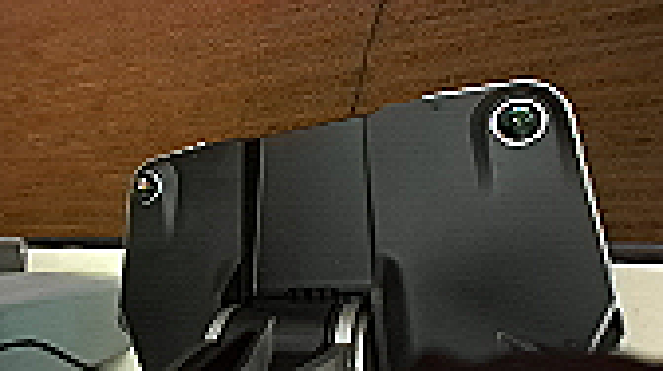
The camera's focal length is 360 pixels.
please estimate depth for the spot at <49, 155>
Around 1063 mm
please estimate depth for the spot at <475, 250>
Around 402 mm
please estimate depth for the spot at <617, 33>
Around 635 mm
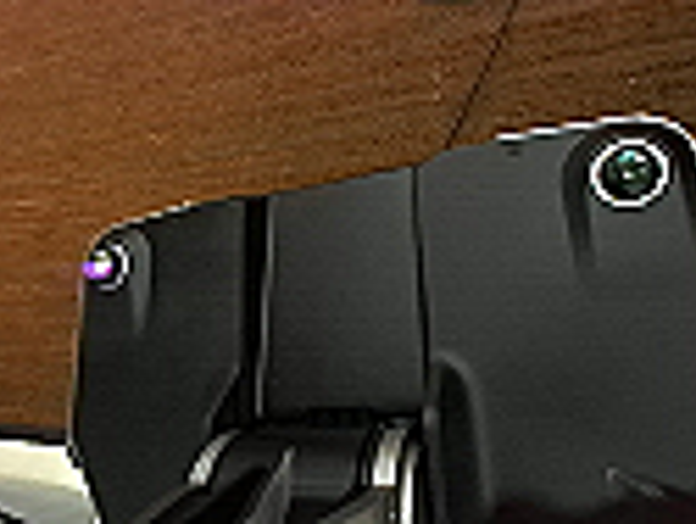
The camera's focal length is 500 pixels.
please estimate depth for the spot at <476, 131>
Around 699 mm
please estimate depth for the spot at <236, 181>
Around 853 mm
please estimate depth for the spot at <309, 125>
Around 807 mm
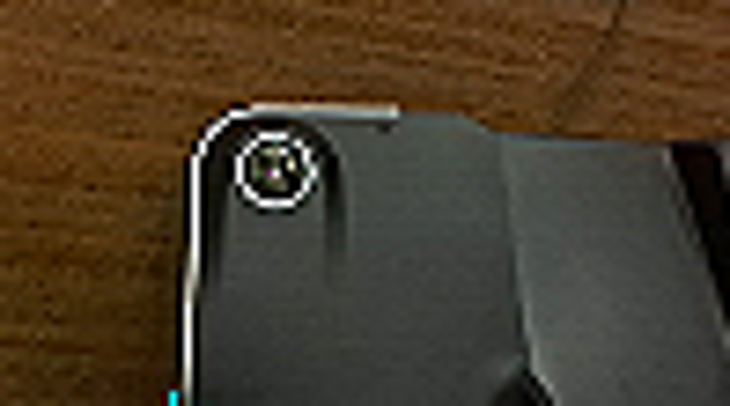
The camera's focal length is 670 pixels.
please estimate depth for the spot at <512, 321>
Around 480 mm
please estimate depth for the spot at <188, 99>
Around 693 mm
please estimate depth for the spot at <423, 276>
Around 483 mm
